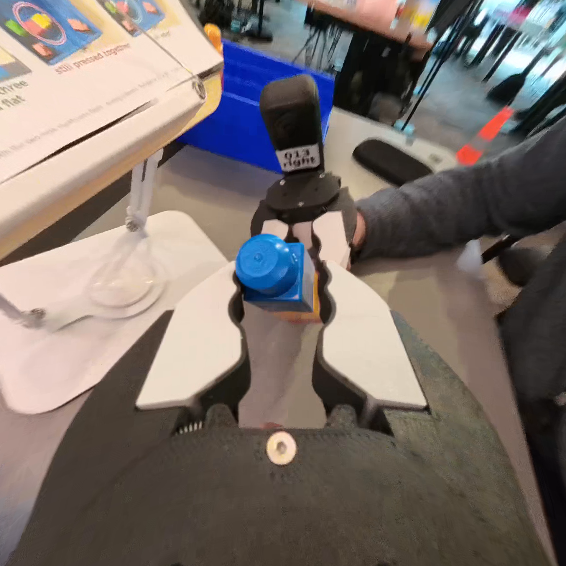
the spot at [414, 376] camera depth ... 6.8 cm.
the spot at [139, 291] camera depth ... 25.7 cm.
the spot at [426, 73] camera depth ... 341.7 cm.
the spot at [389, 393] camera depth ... 6.3 cm.
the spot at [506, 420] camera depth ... 27.5 cm.
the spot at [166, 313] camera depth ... 9.0 cm.
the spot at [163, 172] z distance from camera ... 38.0 cm.
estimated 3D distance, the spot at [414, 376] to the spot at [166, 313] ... 8.6 cm.
